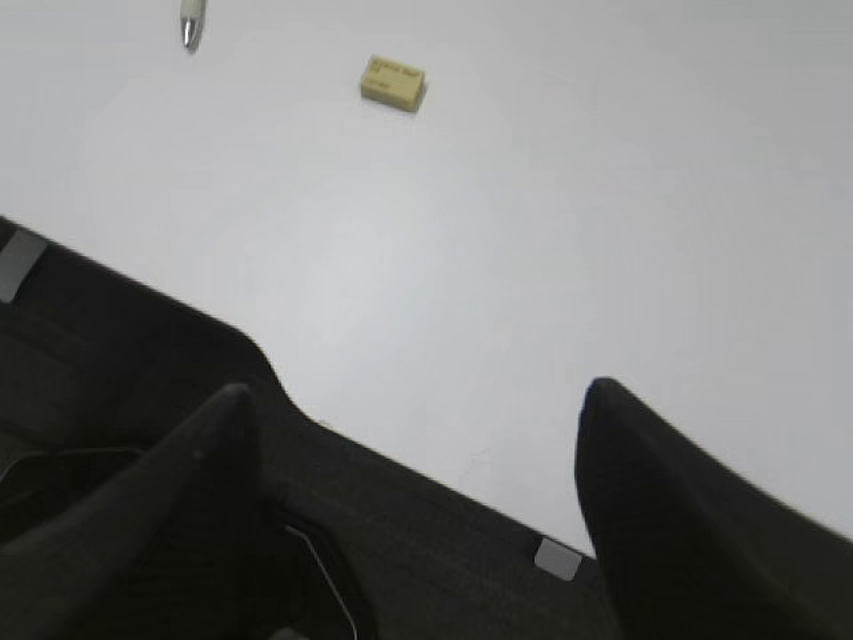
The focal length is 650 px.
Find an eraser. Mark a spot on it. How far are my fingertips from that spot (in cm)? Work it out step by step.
Where the fingertips would meet: pixel (422, 433), depth ≈ 12.1 cm
Eraser: pixel (392, 83), depth ≈ 35.9 cm
Forward = object depth - fingertip depth = 35.9 - 12.1 = 23.8 cm
Right of the fingertips ≈ -1.9 cm
Down from the fingertips ≈ -14.2 cm
Straight-line distance = √(forward² + right² + down²) = √(23.8² + (-1.9)² + (-14.2)²) = 27.8 cm
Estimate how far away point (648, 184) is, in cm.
35.3
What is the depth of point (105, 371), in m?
1.064
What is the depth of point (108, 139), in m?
0.357
